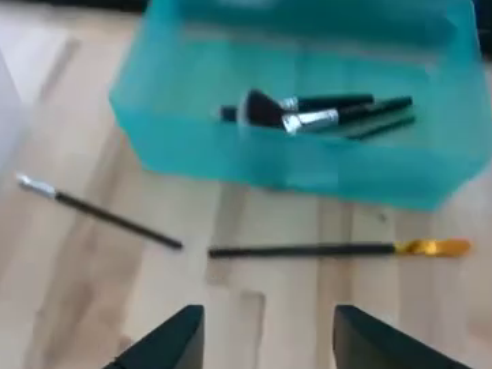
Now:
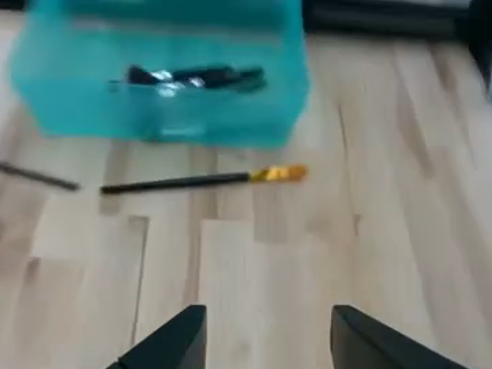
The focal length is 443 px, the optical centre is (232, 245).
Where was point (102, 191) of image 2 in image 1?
[210, 253]
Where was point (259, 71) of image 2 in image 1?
[408, 103]
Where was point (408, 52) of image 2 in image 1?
out of view
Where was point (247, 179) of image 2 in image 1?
[391, 251]
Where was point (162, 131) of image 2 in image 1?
[287, 181]
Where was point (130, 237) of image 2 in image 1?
[241, 321]
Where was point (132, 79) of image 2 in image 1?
[252, 114]
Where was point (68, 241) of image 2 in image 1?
hidden
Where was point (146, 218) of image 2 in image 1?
[262, 296]
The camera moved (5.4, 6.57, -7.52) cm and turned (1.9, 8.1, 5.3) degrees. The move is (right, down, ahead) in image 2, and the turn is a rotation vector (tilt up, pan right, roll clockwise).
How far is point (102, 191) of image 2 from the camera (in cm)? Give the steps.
Match in image 1: (210, 253)
Lens distortion: small
With the camera's turn undone = (210, 253) rotated by (-1.9, -8.1, -5.3) degrees = (148, 273)
Shift in y = 273 - 191 = 82 px
Pixels from centre = 273 - 245 = 28 px
Depth = (focal length · move down - pixels from centre · move ahead) / shift = (443 · 6.57 - 28 · (-7.52)) / 82 = (2910.51 - (-210.56)) / 82 = 3121.07 / 82 = 38.1 cm
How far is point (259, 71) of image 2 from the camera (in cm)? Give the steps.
Match in image 1: (408, 103)
Lens distortion: small
With the camera's turn undone = (408, 103) rotated by (-1.9, -8.1, -5.3) degrees = (325, 113)
Shift in x = 325 - 259 = 66 px
Pixels from centre = 325 - 232 = 93 px
Depth = (focal length · move right - pixels from centre · move ahead) / shift = (443 · 5.4 - 93 · (-7.52)) / 66 = (2392.2 - (-699.36)) / 66 = 3091.56 / 66 = 46.8 cm
